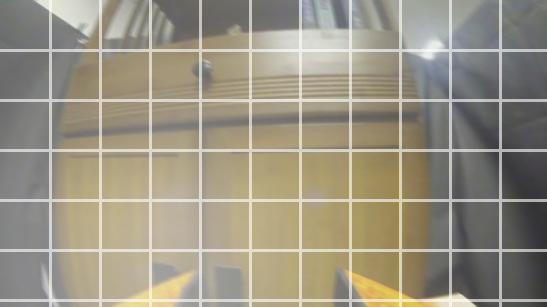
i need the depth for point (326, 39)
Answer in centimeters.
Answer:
35 cm
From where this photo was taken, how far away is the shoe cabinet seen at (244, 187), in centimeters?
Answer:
32 cm
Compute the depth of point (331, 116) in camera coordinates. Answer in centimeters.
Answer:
33 cm
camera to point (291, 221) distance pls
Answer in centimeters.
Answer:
31 cm
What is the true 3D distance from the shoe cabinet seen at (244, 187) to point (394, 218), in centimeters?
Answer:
19 cm
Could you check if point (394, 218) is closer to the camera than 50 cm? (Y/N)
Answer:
Y
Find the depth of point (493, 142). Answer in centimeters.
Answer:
74 cm
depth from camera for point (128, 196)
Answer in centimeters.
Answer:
34 cm
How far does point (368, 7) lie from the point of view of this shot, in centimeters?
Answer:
47 cm
